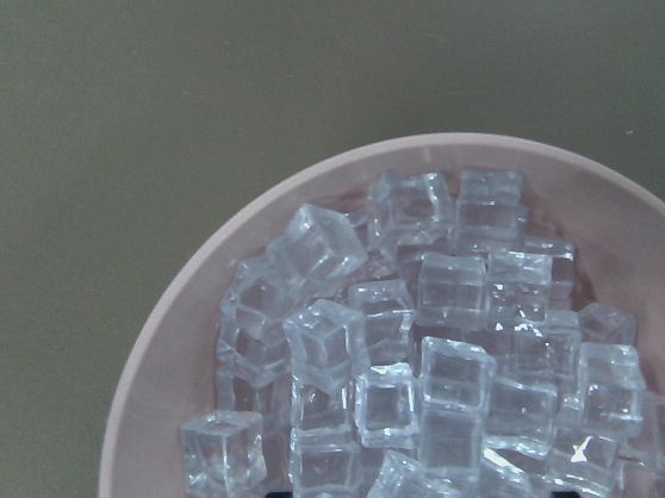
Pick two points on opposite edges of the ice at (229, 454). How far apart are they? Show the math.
Real span ≈ 2.6 cm
Edges: (184, 457), (261, 452)
Span in the image = √((261 − 184)² + (457 − 452)²) = 77 px
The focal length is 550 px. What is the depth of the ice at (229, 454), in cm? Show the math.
Depth = focal length × real span ÷ span in the image = 550 × 2.6 ÷ 77 = 18.6 cm
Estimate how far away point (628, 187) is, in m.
0.164
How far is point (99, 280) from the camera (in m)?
0.250
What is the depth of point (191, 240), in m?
0.254
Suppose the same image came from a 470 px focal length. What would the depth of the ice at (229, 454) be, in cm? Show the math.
Depth = focal length × real span ÷ span in the image = 470 × 2.6 ÷ 77 = 15.9 cm
